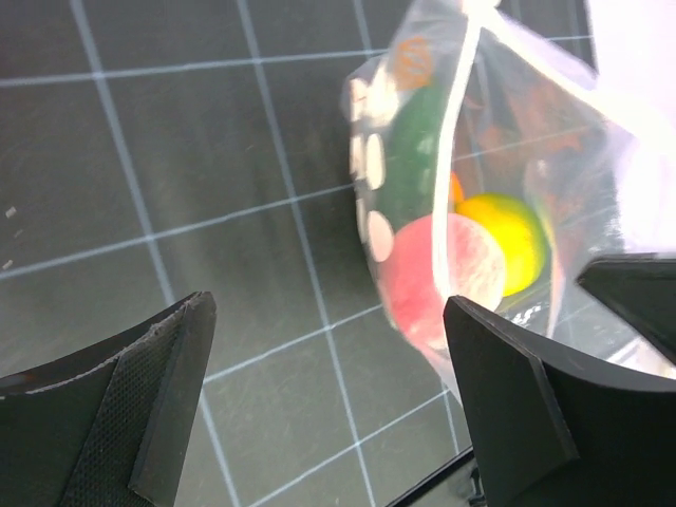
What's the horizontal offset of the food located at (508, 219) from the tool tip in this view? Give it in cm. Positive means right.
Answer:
11.2
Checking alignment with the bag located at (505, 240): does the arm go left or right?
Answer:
right
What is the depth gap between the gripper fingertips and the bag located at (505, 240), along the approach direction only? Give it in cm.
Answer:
8.9
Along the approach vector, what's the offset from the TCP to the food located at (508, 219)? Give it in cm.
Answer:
10.4
